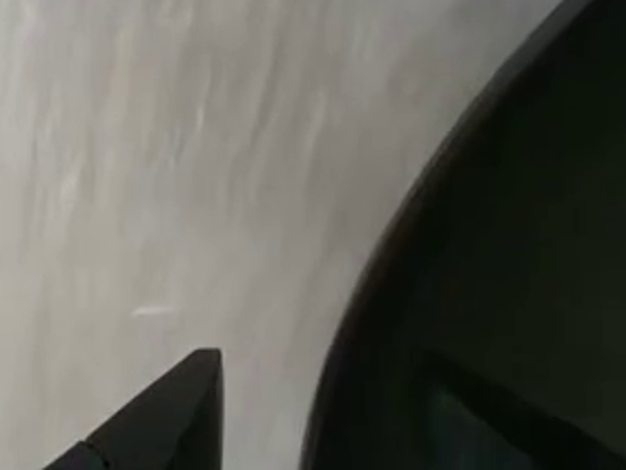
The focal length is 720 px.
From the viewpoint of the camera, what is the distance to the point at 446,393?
0.293ft

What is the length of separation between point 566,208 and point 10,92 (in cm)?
10.6

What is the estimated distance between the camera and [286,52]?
0.420 feet

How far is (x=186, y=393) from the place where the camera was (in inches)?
3.36

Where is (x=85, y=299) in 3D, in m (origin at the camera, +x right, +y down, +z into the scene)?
(-0.047, 0.013, 0.145)

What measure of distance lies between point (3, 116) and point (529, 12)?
96mm

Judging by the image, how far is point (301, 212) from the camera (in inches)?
5.42

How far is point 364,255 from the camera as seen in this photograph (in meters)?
0.140

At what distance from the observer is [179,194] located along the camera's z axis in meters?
0.137

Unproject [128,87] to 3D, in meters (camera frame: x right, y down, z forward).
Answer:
(-0.034, -0.027, 0.131)

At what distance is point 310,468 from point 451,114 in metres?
0.080

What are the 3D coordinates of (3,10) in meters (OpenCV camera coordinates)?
(-0.056, -0.041, 0.127)

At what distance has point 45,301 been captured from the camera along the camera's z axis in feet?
0.478

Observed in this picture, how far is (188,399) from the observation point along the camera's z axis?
8.3 centimetres

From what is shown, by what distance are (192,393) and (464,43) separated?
0.254 ft

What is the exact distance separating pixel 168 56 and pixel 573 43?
70 mm

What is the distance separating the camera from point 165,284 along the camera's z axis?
143 mm
